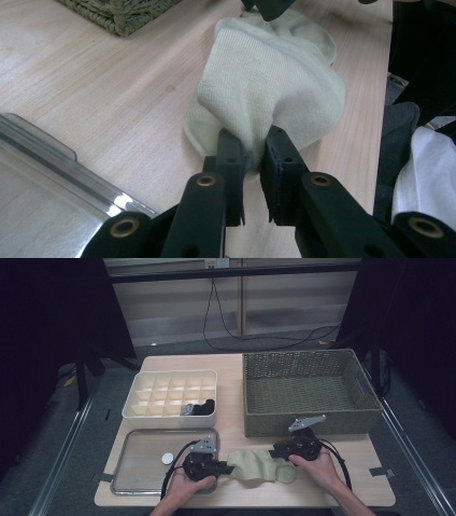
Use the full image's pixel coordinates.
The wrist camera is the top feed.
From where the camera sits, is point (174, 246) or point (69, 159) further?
point (69, 159)

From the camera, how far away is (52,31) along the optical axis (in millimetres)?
150

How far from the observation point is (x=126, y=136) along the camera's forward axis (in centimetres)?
12.8

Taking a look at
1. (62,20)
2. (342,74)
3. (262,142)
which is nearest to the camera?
(262,142)

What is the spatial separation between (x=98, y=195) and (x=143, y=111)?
0.052 meters

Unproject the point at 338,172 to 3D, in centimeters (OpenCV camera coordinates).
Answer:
(7.3, 2.9, 15.4)

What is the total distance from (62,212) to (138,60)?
0.100 meters

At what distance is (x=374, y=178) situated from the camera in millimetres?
160

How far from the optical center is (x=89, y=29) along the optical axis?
0.159 metres

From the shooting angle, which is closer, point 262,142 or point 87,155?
point 262,142

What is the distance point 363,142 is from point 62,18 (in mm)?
232

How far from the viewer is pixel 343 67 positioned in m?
0.221

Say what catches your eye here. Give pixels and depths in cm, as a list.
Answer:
- sock (268, 74): 9.8 cm

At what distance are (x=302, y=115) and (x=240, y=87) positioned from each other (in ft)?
0.112

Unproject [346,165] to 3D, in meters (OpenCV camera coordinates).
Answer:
(0.081, 0.025, 0.160)

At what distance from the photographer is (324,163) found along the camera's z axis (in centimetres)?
15.6

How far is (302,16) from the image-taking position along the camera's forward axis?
0.775ft

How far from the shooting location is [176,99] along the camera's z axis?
150 millimetres
